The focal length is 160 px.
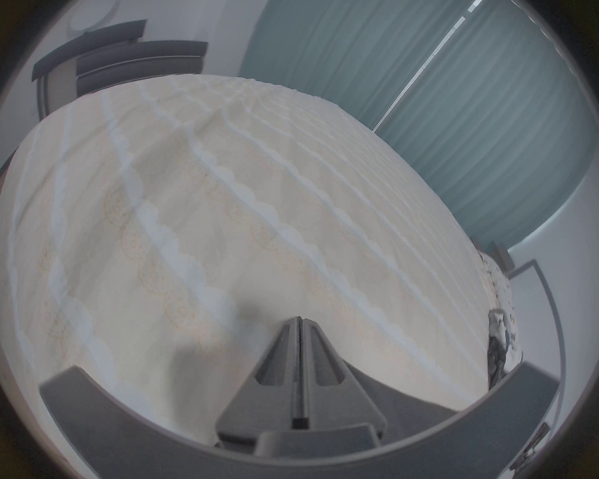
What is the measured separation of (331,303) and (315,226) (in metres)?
0.074

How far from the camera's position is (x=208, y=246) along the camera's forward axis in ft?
0.340

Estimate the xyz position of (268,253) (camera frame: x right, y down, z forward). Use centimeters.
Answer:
(-2.4, 1.1, 12.2)

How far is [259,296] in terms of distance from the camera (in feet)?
0.336

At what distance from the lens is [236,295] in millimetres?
96

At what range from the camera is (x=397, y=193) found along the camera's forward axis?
1.124 ft

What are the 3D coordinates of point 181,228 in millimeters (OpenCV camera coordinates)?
(-84, -8, 100)

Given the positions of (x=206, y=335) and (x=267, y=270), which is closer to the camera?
(x=206, y=335)

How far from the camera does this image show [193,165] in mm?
131

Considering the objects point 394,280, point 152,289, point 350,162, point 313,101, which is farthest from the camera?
point 313,101

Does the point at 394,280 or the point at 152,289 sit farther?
the point at 394,280

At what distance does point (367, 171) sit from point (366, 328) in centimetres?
31.5

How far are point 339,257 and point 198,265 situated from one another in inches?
4.69

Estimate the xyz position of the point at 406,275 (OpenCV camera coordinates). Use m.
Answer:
(0.143, 0.048, 0.190)

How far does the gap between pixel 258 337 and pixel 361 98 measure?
62.90 inches

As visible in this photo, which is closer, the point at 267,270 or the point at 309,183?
the point at 267,270

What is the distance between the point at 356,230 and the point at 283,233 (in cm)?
9.5

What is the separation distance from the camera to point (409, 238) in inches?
9.91

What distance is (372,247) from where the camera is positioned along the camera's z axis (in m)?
0.185

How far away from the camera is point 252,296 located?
0.330 ft

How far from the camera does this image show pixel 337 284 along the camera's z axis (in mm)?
135

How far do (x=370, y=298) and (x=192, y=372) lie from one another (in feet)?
0.499

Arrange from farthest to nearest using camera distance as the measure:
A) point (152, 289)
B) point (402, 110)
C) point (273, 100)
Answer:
point (402, 110) > point (273, 100) > point (152, 289)
